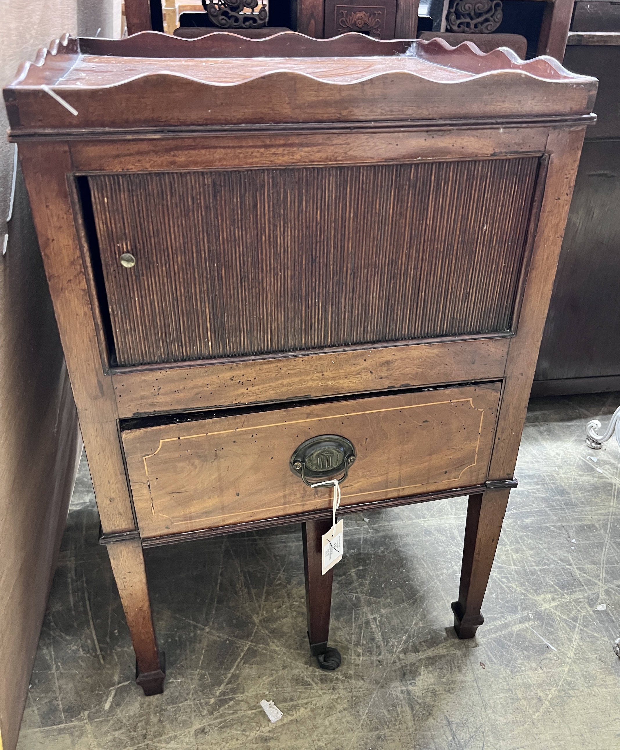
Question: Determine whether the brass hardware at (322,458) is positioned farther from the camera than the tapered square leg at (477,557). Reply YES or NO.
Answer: NO

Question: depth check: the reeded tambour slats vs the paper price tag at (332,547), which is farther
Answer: paper price tag

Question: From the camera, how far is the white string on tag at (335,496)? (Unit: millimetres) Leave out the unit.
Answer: 1132

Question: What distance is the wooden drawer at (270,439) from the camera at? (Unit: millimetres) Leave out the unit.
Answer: 1081

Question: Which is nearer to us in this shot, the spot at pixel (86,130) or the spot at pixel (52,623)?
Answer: spot at pixel (86,130)

